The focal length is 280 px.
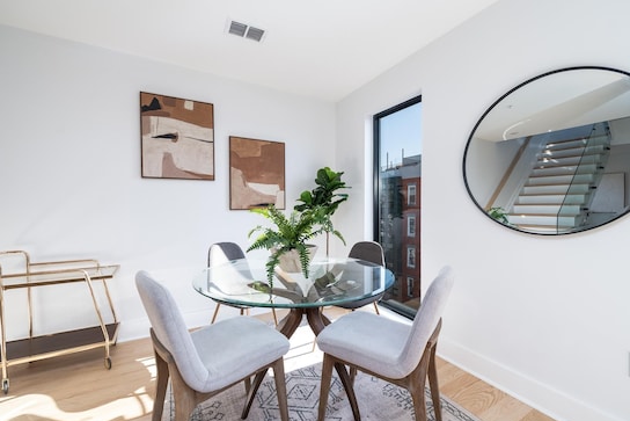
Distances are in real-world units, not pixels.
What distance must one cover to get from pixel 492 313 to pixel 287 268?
4.71 feet

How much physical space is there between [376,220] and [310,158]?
110cm

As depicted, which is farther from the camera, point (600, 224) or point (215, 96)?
point (215, 96)

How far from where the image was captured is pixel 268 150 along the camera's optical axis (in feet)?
10.3

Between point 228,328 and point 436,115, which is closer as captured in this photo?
point 228,328

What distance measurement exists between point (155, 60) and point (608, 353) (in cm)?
384

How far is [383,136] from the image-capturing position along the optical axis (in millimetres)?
3111

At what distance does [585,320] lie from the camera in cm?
150

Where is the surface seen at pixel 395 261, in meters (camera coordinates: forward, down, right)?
(3.00, 0.55, 0.87)

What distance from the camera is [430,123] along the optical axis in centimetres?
234

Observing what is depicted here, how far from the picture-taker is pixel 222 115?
2909 millimetres

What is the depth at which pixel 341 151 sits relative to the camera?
351 centimetres

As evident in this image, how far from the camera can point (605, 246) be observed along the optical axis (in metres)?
1.43

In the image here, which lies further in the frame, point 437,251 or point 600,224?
point 437,251

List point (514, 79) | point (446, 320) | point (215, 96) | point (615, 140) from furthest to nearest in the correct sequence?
point (215, 96) → point (446, 320) → point (514, 79) → point (615, 140)

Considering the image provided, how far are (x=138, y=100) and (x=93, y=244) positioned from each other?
4.37 feet

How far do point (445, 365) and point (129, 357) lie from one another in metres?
2.48

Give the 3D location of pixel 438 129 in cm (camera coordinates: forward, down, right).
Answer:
(227, -66, 100)

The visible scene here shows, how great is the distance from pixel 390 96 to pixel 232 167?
5.79ft

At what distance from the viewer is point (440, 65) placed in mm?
2244

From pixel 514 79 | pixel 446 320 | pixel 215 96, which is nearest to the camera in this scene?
pixel 514 79

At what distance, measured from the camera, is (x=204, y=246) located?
113 inches

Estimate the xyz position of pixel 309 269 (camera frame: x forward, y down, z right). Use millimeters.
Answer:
(2031, 430, -38)
